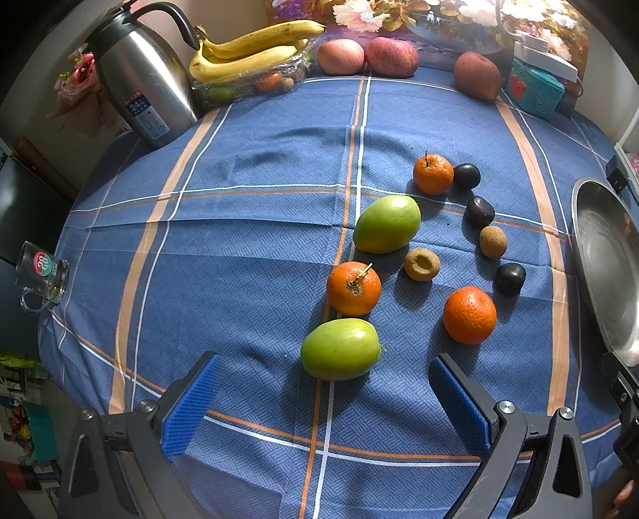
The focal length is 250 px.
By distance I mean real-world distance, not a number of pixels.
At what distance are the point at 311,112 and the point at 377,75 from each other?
0.138 m

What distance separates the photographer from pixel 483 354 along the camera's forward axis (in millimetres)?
146

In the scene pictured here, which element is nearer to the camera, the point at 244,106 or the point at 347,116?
the point at 347,116

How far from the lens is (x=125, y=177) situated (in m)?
0.318

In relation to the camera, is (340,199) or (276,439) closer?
(276,439)

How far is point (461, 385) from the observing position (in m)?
0.075

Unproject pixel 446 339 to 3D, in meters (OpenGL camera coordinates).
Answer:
(0.094, -0.057, -0.157)

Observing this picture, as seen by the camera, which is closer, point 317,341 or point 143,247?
point 317,341

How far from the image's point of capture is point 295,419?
15.2 centimetres

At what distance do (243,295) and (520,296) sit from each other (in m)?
0.234

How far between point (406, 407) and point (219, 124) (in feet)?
1.327

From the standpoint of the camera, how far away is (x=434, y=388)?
95 mm

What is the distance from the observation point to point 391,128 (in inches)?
9.51

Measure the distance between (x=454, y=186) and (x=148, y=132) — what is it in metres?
0.436

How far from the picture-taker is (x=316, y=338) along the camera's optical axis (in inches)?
5.75

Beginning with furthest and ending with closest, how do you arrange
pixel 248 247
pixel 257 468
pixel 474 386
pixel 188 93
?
1. pixel 188 93
2. pixel 248 247
3. pixel 257 468
4. pixel 474 386

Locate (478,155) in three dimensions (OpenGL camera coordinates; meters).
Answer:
(0.168, 0.116, -0.208)

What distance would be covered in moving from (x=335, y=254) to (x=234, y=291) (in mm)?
90

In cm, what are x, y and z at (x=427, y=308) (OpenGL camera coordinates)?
(8.0, -3.5, -16.9)

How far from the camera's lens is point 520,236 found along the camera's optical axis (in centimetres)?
17.4

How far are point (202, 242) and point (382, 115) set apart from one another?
246 mm

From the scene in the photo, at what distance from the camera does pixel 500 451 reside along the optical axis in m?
0.039

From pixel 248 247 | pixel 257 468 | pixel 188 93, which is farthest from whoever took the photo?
pixel 188 93
